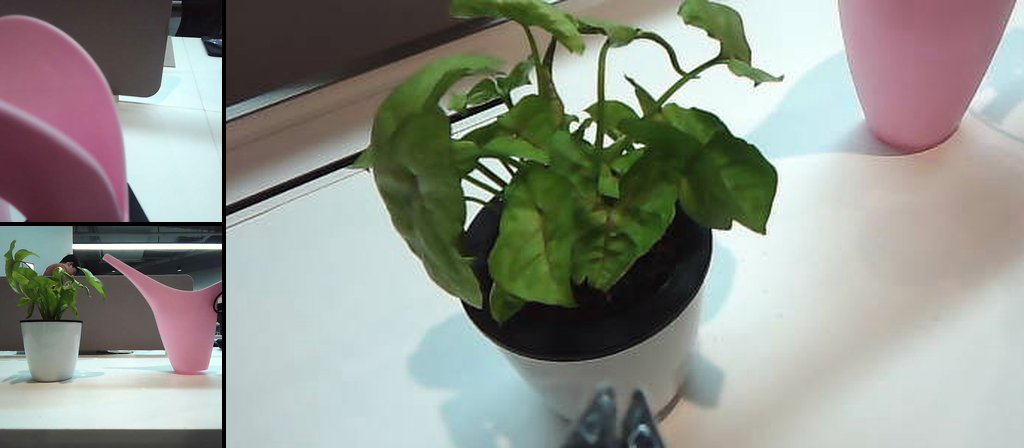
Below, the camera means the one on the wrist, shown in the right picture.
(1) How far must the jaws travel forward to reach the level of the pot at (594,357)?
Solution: 157 millimetres
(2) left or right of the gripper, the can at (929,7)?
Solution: right
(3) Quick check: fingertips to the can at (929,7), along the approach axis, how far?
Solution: 352 millimetres
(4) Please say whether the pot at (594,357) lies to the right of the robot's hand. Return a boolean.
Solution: false
